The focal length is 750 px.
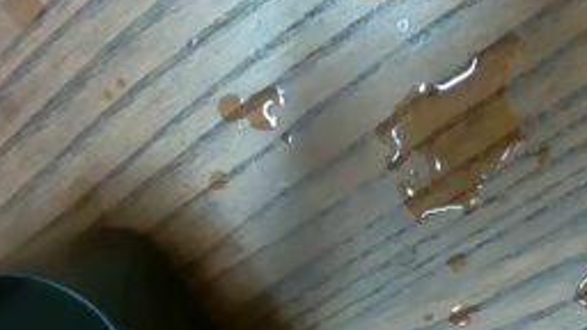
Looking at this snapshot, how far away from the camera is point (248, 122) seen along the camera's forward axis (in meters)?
0.185

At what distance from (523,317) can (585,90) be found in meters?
0.060

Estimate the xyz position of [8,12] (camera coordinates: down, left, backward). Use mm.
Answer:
(-37, 69, -192)

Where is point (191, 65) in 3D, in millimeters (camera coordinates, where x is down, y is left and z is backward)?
(-24, 24, -185)

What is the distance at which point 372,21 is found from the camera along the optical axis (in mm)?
171

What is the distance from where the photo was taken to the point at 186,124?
0.621ft

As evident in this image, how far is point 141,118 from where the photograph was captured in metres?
0.192

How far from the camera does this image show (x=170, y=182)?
19.5 centimetres

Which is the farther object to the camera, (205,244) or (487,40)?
(205,244)

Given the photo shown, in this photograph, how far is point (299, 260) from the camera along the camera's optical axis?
193 millimetres

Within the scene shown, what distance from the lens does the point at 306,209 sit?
0.188 meters

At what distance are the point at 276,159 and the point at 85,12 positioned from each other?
5.8 cm

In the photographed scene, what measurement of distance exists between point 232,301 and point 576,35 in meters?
0.110

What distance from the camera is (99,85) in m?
0.192

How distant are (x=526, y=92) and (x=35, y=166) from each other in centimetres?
12.6

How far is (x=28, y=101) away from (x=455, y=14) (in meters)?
0.109

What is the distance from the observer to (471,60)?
0.553 feet

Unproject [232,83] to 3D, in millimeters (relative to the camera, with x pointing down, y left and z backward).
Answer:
(-20, 14, -184)

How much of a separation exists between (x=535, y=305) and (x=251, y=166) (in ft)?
0.261

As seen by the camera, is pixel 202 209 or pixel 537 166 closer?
pixel 537 166

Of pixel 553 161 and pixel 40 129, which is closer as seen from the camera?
pixel 553 161
